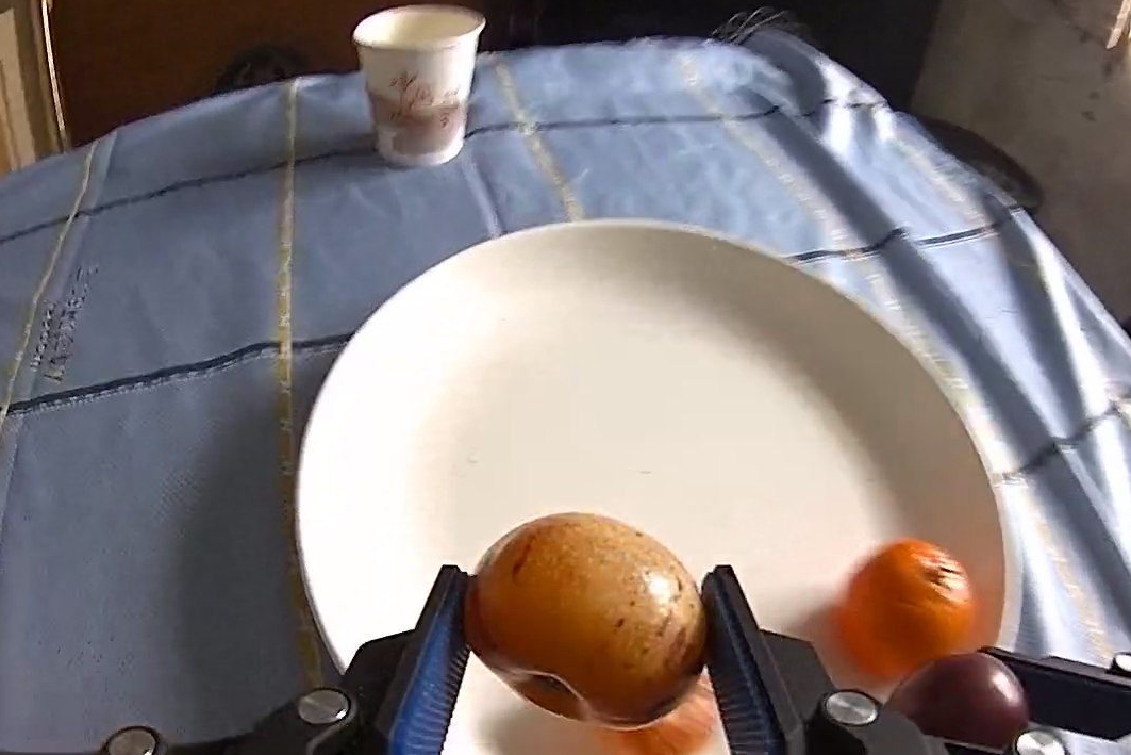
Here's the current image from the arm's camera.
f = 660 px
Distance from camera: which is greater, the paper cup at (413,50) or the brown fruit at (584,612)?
the paper cup
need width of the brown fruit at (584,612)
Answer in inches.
about 1.6 inches
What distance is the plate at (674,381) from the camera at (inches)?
about 10.7 inches
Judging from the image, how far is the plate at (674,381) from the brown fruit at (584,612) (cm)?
about 18.4 centimetres
